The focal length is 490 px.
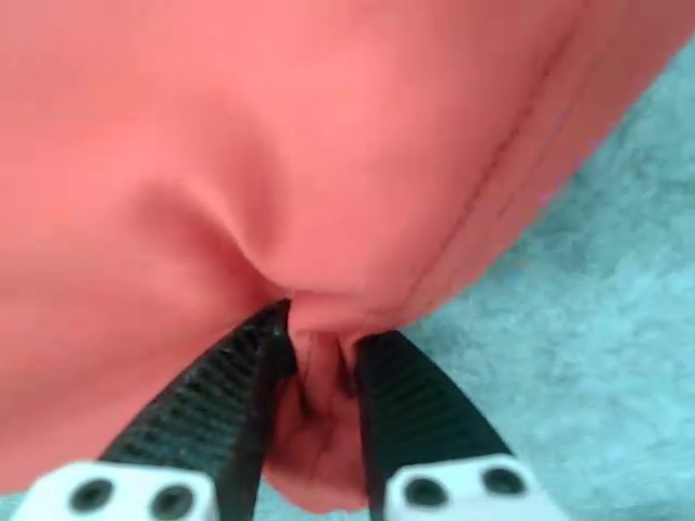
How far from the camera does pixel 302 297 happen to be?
0.379ft

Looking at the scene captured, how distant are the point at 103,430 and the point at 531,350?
4.88 inches

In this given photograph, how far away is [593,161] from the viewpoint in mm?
99

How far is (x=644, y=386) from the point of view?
149 mm

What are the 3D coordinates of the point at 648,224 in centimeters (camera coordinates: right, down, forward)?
(6.8, -0.7, 11.0)

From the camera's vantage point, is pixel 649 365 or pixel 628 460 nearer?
pixel 649 365

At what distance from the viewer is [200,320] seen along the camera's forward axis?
0.396 feet

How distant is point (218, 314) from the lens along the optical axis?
0.394 feet

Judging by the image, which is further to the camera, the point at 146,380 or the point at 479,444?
the point at 146,380

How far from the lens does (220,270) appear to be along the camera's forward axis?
114 millimetres

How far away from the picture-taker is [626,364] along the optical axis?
0.14 metres

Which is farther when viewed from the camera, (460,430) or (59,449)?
(59,449)

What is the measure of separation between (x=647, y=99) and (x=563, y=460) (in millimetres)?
132

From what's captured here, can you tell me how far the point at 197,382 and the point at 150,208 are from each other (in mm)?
36

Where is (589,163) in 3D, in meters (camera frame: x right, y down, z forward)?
(0.050, -0.018, 0.099)

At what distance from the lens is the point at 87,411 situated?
0.14 metres

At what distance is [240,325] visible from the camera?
0.12 m

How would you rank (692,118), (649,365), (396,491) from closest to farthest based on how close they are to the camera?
(396,491), (692,118), (649,365)

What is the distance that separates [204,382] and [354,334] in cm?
3.7

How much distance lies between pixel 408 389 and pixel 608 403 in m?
0.09

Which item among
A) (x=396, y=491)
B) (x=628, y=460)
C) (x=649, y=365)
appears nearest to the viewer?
(x=396, y=491)

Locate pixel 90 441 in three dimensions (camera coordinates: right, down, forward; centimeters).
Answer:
(-7.4, 5.5, 14.7)
